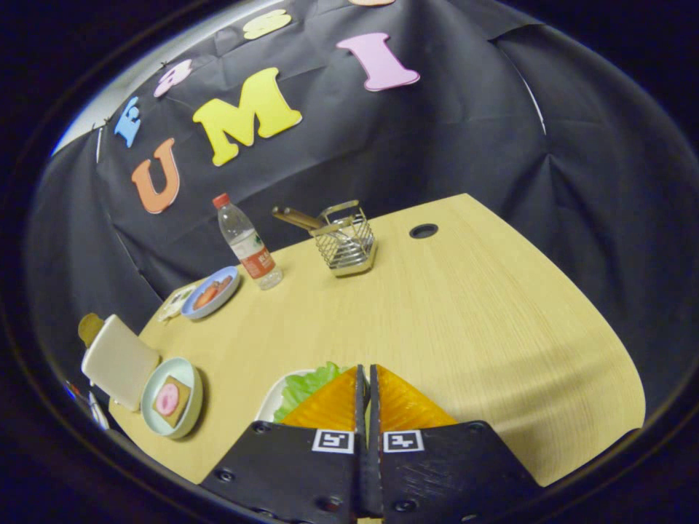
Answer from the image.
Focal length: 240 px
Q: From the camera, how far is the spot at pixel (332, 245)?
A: Approximately 38.7 cm
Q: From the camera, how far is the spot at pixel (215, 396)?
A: Approximately 23.7 cm
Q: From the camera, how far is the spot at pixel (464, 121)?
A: Approximately 52.0 cm
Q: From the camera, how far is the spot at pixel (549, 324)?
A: Approximately 15.2 cm
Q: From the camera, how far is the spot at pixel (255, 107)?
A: Approximately 55.1 cm
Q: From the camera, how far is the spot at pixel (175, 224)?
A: Approximately 77.4 cm
